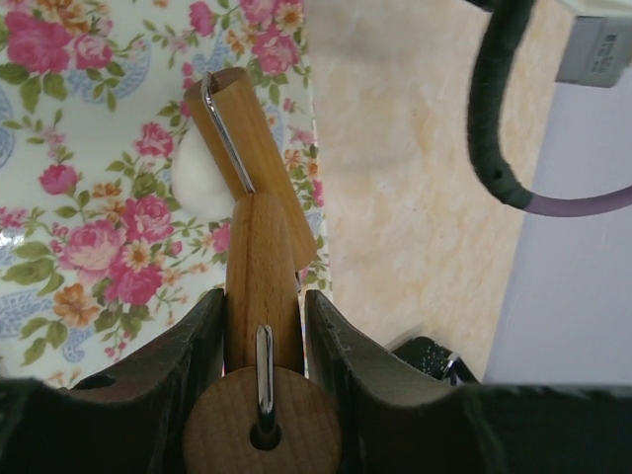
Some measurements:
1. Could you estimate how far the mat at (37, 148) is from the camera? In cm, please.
About 17.9 cm
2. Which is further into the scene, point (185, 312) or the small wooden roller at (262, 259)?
Point (185, 312)
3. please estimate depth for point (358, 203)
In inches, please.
About 13.6 in
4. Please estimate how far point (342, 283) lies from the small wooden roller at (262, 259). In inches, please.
About 8.9 in
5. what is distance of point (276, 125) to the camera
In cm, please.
About 26.4 cm
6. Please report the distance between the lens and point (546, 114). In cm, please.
About 52.6 cm
